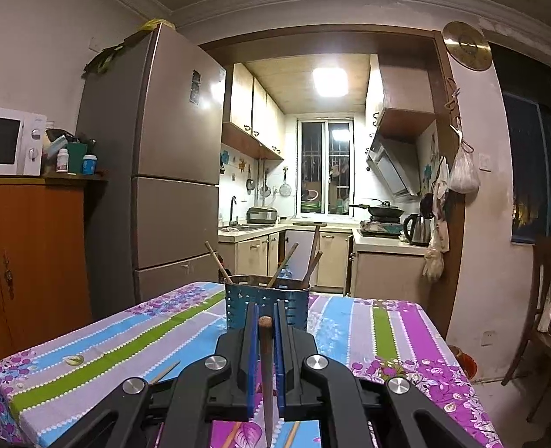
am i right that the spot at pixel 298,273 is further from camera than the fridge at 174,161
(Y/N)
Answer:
Y
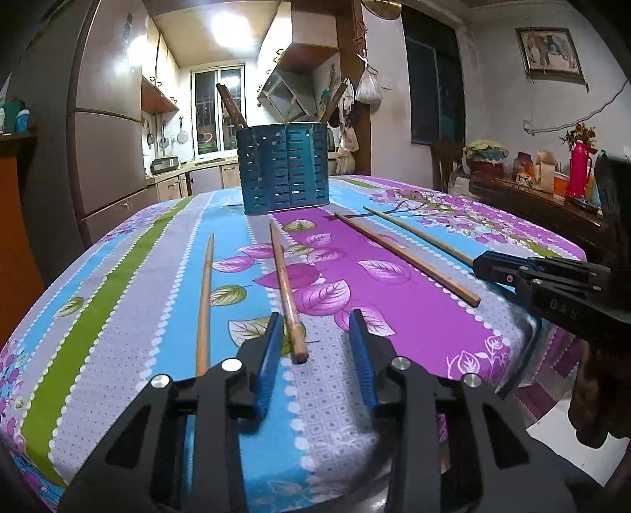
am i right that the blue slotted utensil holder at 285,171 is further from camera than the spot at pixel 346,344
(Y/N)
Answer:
Y
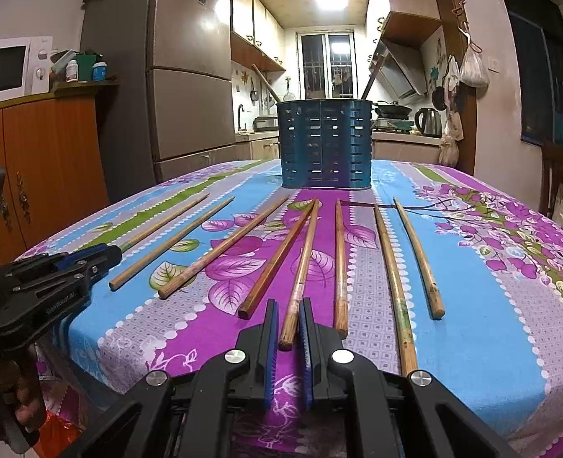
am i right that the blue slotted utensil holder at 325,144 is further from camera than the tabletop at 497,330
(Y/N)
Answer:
Y
